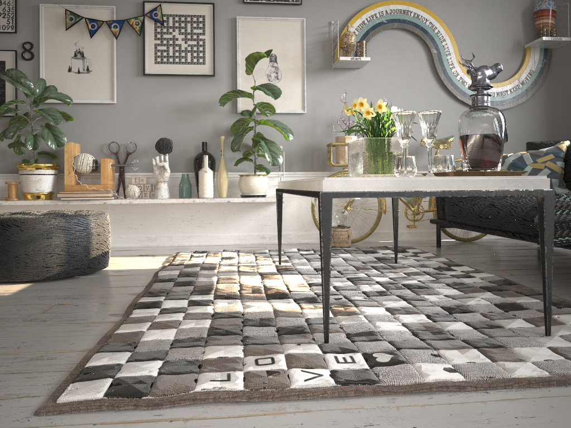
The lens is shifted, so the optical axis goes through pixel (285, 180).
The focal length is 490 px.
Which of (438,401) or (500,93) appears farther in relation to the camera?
(500,93)

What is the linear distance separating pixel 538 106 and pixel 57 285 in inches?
161

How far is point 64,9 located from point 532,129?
411 cm

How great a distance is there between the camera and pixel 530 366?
4.12ft

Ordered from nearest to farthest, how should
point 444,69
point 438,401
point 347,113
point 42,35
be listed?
1. point 438,401
2. point 347,113
3. point 42,35
4. point 444,69

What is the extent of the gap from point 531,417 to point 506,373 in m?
0.20

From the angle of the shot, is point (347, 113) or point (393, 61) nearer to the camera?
point (347, 113)

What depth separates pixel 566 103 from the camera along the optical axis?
175 inches

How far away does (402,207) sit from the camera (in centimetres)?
426

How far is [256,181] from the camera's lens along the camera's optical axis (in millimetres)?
3839

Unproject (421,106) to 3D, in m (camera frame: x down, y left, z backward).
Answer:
(-0.64, -1.18, -4.29)

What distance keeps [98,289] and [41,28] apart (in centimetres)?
258

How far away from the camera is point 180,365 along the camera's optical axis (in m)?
1.26

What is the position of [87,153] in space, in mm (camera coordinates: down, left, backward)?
(-216, 1602, -3986)

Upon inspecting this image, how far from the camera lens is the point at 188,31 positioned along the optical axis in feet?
13.3

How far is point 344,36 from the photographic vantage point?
407cm

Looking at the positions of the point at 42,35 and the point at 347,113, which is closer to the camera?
the point at 347,113

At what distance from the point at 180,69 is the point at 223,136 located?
69cm

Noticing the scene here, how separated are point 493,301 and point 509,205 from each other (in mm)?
1016

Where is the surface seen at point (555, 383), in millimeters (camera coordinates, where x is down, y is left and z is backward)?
(484, -644, -1176)

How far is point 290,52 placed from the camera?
13.6ft

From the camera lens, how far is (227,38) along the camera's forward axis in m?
4.12

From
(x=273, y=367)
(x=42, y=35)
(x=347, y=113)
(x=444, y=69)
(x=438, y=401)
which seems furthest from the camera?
(x=444, y=69)
